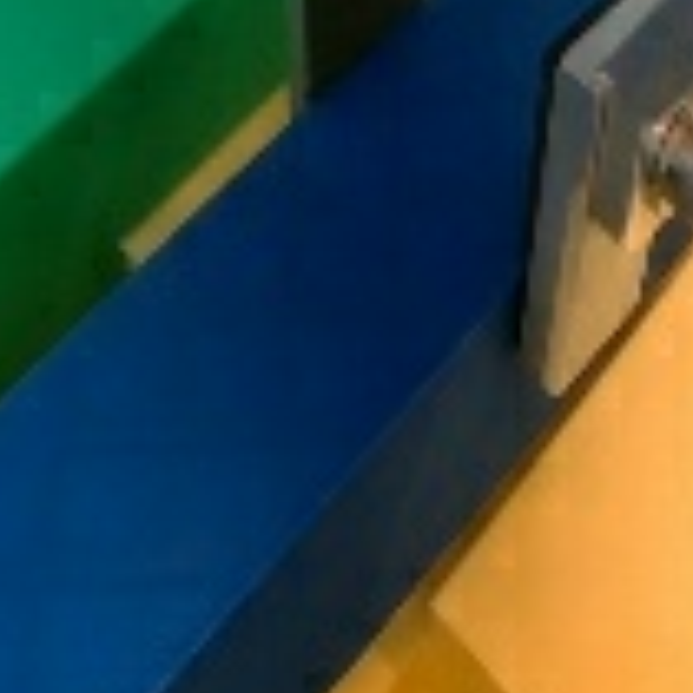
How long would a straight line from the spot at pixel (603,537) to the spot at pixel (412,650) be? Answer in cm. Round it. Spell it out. three centimetres
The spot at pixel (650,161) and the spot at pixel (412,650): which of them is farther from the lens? the spot at pixel (412,650)
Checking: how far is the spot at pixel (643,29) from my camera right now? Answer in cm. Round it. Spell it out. eleven centimetres
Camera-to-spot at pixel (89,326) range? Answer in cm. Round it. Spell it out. thirteen centimetres
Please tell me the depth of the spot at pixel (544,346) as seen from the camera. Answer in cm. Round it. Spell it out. thirteen centimetres
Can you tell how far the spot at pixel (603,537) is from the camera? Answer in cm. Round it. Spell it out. sixteen centimetres
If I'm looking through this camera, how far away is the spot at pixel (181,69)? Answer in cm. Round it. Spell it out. seventeen centimetres
